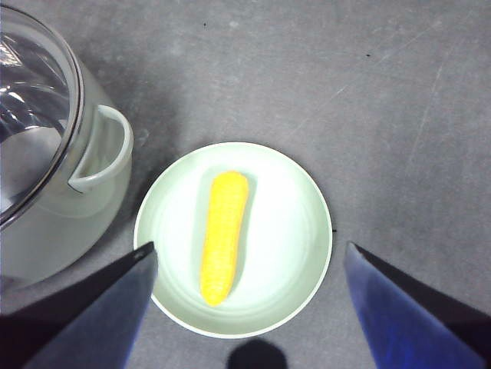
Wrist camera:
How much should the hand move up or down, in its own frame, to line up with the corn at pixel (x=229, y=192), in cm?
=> Down 6.5 cm.
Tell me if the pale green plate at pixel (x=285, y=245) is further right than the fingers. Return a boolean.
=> True
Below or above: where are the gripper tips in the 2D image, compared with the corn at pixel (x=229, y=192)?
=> Below.
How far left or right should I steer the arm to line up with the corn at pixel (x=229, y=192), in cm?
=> Left 2.3 cm.
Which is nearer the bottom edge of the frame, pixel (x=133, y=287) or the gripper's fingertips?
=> Pixel (x=133, y=287).
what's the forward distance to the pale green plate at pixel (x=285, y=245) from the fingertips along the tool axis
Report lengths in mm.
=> Around 207 mm.
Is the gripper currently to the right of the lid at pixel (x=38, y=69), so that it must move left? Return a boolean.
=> True
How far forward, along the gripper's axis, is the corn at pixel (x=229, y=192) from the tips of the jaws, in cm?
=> Around 21.2 cm.
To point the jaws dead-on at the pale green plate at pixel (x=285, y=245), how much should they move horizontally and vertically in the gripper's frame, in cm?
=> Right 3.7 cm; down 12.4 cm.
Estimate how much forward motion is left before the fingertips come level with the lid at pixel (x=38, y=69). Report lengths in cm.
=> Around 26.5 cm.
